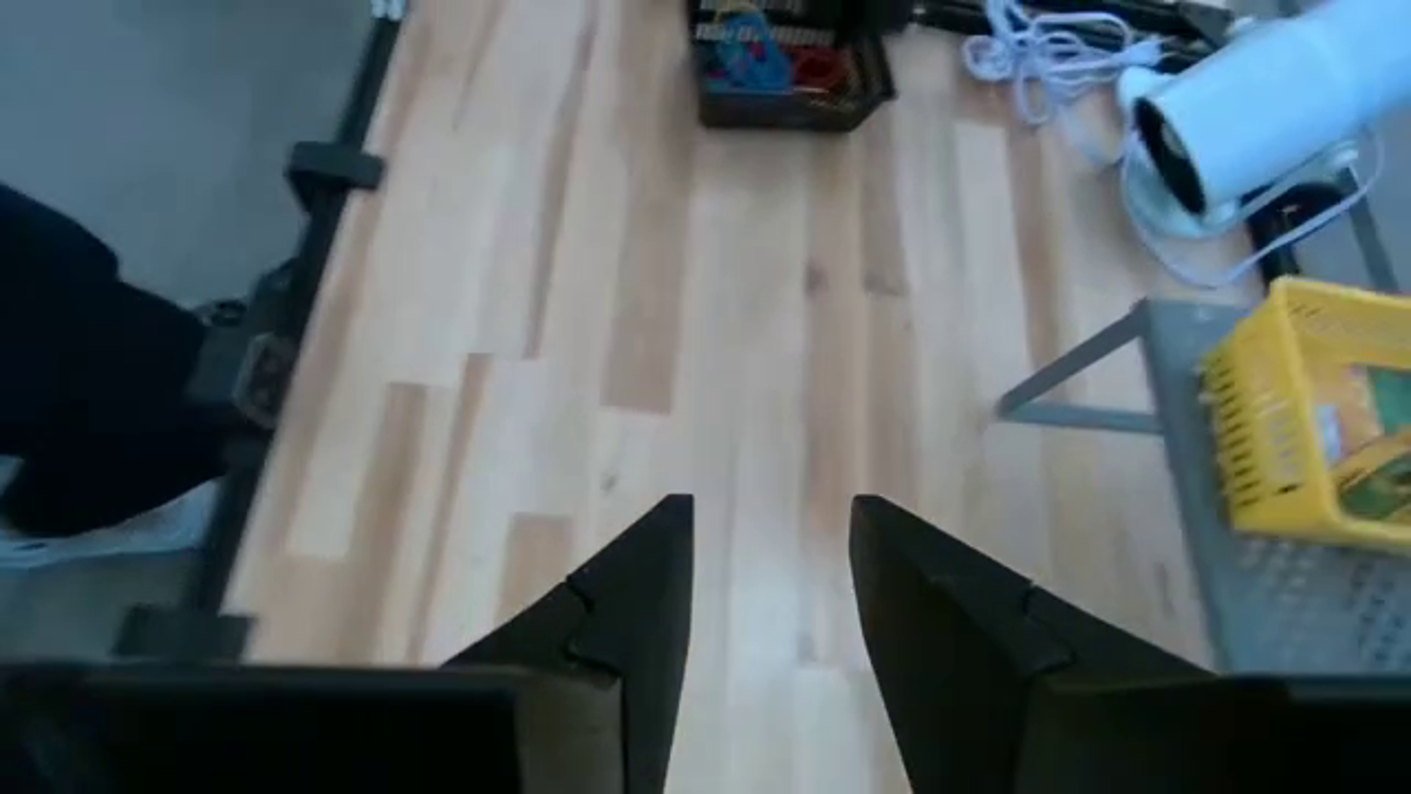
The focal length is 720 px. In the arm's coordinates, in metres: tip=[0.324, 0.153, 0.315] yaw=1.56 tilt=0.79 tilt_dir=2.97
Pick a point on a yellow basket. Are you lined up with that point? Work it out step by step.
Yellow basket: at (1319, 323)
Spot straight below the gripper: (634, 663)
Gap right in the image ≈ 0.292 m
Gap up in the image ≈ 0.137 m
Image right, in the arm's axes = (cos(yaw), sin(yaw)) = (cos(1.56), sin(1.56)) = (0.011, 1.000)
Image up, in the arm's axes = (-sin(yaw), cos(yaw)) = (-1.000, 0.011)
Move = gap right * image right + gap up * image up = 0.292 * (0.011, 1.000) + 0.137 * (-1.000, 0.011) = (-0.134, 0.294) m
Target = tip + move = (0.324, 0.153) + (-0.134, 0.294) = (0.190, 0.447) m
Distance to move = sqrt((-0.134)^2 + 0.294^2) = 0.323 m
Lined up (within 0.02 m)? 0.323 >= 0.02, so no
